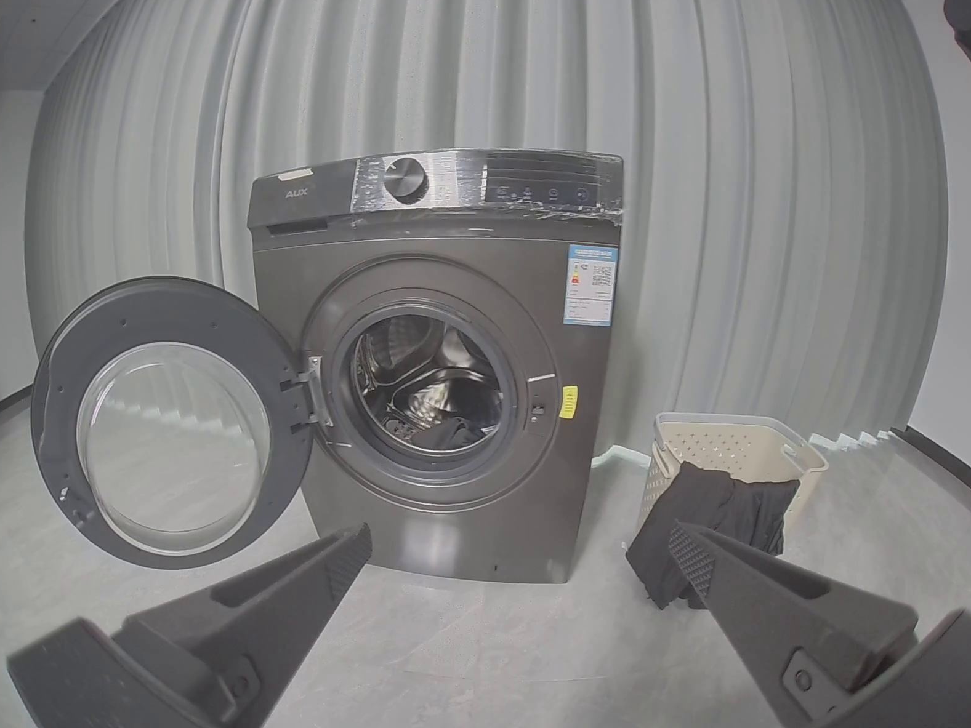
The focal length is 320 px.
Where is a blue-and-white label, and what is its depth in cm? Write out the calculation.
Pixel: (590, 265)
Edges: (587, 325), (593, 246)
Apparent size = sqrt((593 - 587)^2 + (325 - 246)^2) = 79 px
True size: about 10.9 cm
Distance = focal length * true size / apparent size = 320 * 10.9 / 79 = 44.2 cm
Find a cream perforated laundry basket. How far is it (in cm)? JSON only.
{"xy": [754, 448], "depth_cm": 73.2}
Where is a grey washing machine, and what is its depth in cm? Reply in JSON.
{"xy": [413, 373], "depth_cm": 81.6}
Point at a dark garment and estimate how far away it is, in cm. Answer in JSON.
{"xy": [733, 508], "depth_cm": 48.1}
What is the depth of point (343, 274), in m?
0.442
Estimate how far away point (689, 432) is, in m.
0.747
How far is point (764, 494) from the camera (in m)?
0.493
